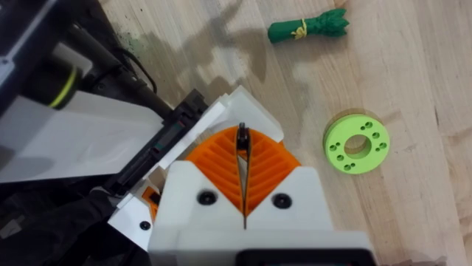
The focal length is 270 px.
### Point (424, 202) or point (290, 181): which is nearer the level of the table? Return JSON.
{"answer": "point (424, 202)"}

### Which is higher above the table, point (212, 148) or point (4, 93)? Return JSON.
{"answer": "point (4, 93)"}

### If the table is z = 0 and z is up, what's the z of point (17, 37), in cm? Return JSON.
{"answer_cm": 30.7}

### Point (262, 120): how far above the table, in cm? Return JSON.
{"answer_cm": 18.6}

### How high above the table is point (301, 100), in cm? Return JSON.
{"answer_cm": 0.0}

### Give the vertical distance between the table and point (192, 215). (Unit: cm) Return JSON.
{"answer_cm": 30.9}

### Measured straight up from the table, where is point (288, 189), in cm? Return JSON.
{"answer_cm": 29.4}

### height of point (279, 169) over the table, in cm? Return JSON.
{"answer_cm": 27.6}

